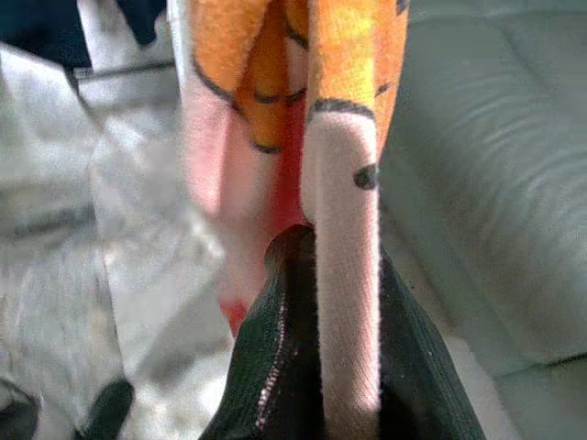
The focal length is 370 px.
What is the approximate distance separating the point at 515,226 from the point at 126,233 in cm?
74.3

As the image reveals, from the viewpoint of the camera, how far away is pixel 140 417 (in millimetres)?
636

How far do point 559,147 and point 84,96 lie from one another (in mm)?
1175

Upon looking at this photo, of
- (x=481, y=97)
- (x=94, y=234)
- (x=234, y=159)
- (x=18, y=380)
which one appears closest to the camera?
(x=234, y=159)

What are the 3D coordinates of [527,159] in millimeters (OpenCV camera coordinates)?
(287, -67, 449)

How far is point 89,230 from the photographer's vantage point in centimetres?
82.0

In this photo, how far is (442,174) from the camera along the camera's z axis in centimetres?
52.1

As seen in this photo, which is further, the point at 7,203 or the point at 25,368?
the point at 7,203

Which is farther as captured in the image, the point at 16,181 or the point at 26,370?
the point at 16,181

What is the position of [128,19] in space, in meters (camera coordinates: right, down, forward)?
(-0.281, -0.334, 0.630)

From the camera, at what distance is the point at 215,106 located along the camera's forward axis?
0.289ft

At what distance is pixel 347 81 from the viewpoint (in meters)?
0.06

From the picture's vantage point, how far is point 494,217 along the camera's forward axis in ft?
1.51

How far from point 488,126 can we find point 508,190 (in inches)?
3.63

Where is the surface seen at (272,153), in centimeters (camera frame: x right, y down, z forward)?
(-0.5, -1.6, 9.4)

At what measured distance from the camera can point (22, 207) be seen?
89.1cm

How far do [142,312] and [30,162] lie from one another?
557 millimetres

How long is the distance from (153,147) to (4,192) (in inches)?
14.79

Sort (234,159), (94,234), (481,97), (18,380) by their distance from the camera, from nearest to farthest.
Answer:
(234,159), (481,97), (18,380), (94,234)

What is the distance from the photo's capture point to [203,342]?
70.8cm

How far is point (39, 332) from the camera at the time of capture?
2.274 ft

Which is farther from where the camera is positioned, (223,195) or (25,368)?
(25,368)
